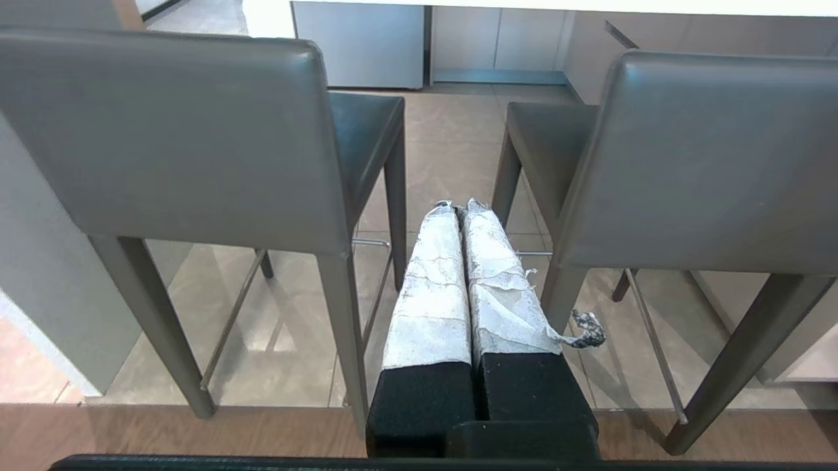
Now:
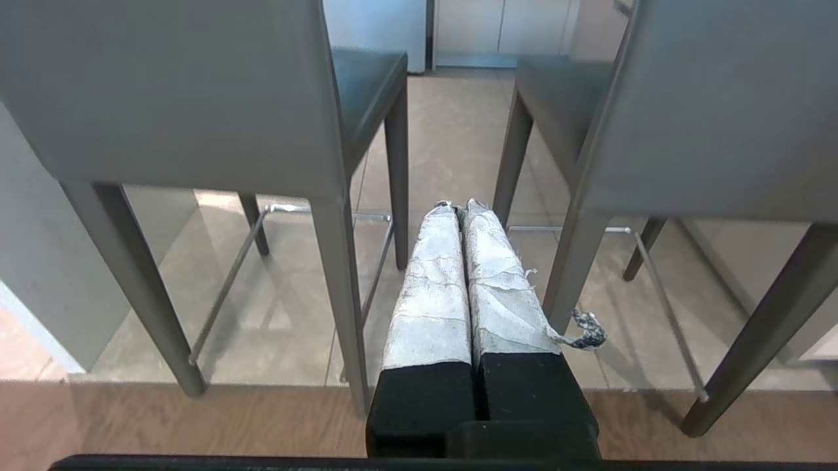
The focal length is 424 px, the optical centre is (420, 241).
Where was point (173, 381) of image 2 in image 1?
[184, 403]
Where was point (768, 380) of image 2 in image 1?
[747, 399]
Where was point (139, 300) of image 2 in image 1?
[156, 335]
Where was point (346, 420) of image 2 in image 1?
[349, 441]
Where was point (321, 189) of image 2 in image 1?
[326, 246]
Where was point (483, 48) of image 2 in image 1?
[479, 64]
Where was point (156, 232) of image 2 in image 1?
[165, 256]
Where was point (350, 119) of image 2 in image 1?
[352, 174]
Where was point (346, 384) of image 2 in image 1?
[348, 407]
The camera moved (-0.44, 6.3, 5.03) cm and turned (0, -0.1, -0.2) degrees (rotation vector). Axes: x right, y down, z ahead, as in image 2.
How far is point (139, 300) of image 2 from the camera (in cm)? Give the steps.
In image 1: (156, 335)
Lens distortion: small
With the camera's turn undone = (156, 335) rotated by (0, 0.1, 0.2) degrees = (157, 334)
Shift in y = 334 − 300 = 34 px
Pixels from centre = 334 − 241 = 93 px
Depth = (focal length × move down − pixels from centre × move ahead) / shift = (424 × 6.3 − 93 × 5.03) / 34 = (2671.2 − 467.79) / 34 = 2203.41 / 34 = 64.8 cm
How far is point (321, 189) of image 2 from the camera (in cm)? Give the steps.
In image 1: (326, 246)
Lens distortion: small
With the camera's turn undone = (326, 246) rotated by (0, 0.1, 0.2) degrees = (327, 246)
Shift in y = 246 − 189 = 57 px
Pixels from centre = 246 − 241 = 5 px
Depth = (focal length × move down − pixels from centre × move ahead) / shift = (424 × 6.3 − 5 × 5.03) / 57 = (2671.2 − 25.15) / 57 = 2646.05 / 57 = 46.4 cm
